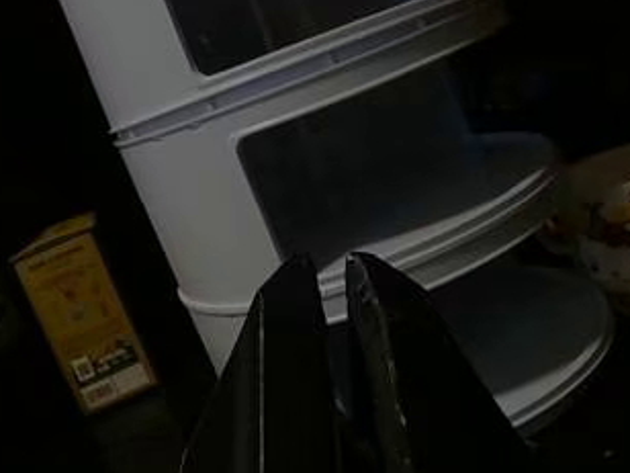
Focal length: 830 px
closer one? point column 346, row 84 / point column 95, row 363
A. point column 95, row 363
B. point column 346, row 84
B
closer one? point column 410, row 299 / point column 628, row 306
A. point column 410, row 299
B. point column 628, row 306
A
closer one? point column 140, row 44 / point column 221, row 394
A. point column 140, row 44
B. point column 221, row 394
B
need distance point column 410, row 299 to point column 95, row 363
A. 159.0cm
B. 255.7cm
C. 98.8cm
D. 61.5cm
D
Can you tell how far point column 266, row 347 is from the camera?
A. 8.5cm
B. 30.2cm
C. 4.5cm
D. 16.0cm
A
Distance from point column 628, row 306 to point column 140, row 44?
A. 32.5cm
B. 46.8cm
A
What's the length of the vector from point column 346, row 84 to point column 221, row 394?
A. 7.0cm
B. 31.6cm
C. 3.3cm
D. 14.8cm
B
